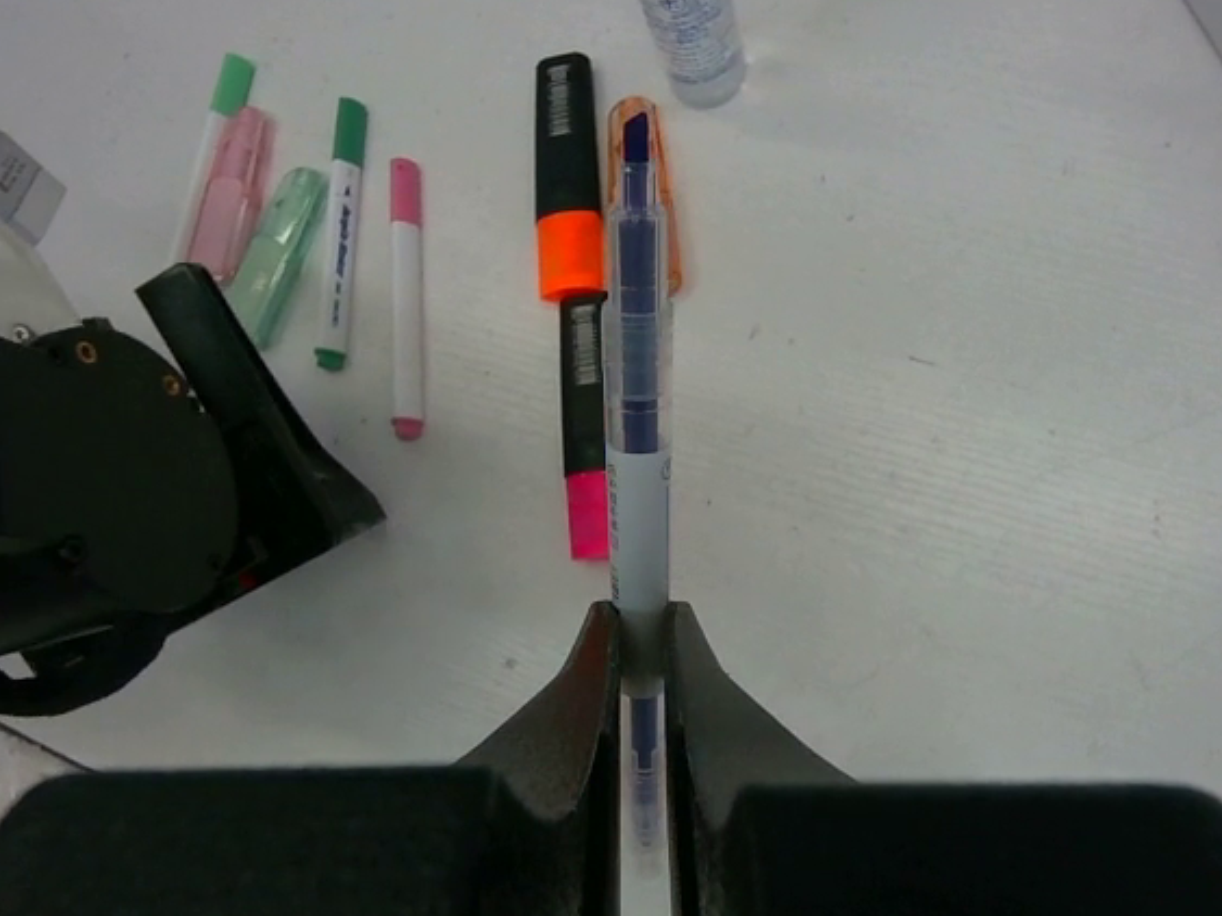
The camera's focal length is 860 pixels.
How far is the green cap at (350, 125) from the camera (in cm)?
39.0
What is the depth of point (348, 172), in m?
0.375
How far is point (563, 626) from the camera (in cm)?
33.5
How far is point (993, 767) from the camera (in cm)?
29.3
